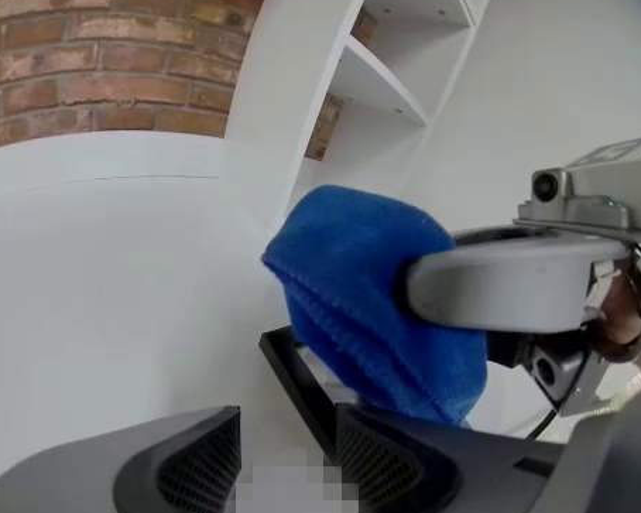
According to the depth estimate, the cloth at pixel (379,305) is 7 centimetres from the camera.
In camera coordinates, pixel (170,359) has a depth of 10 centimetres.
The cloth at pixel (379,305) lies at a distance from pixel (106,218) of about 29 centimetres.
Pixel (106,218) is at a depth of 18 centimetres.
